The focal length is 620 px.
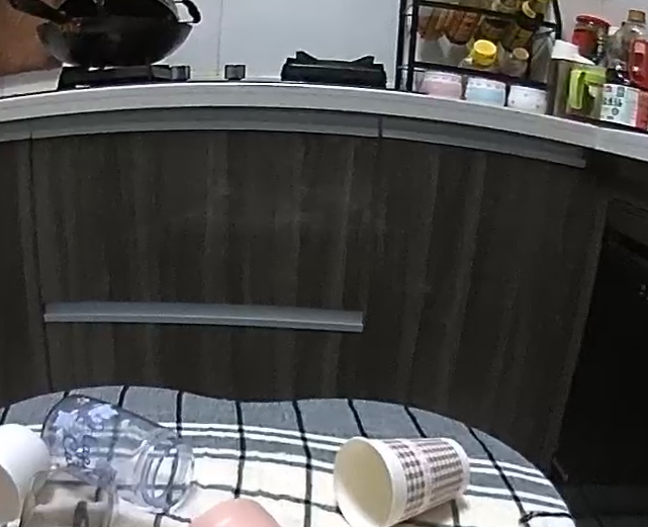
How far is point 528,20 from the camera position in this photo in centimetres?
132.7

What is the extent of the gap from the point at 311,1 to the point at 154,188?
75.3 cm

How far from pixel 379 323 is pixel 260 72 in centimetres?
78.6

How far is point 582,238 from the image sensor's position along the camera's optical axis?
105.9 centimetres

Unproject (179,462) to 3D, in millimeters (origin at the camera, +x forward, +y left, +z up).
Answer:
(451, 112, -149)

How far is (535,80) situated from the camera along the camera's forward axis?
1341 millimetres

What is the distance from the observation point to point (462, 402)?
3.740 feet

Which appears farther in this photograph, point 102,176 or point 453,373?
point 453,373

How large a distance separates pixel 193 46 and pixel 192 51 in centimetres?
1.4

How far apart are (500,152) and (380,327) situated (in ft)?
1.238

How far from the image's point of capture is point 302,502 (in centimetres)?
47.3

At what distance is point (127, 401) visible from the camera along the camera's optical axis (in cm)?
62.9

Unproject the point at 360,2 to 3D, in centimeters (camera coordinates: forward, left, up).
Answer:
(149.9, -9.0, 67.8)

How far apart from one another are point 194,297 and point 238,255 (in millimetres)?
110

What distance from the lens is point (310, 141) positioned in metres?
1.028

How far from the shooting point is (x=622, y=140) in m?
0.909

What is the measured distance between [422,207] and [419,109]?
17.0 cm

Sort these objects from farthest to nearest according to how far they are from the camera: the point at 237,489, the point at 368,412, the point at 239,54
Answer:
the point at 239,54, the point at 368,412, the point at 237,489

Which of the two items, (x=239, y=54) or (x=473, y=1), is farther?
(x=239, y=54)

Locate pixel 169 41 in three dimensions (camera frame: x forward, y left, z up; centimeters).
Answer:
(125.6, 31.7, 49.1)

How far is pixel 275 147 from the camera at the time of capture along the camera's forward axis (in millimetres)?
1030

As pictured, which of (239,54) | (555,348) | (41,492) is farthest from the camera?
(239,54)

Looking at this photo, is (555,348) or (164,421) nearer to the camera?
(164,421)
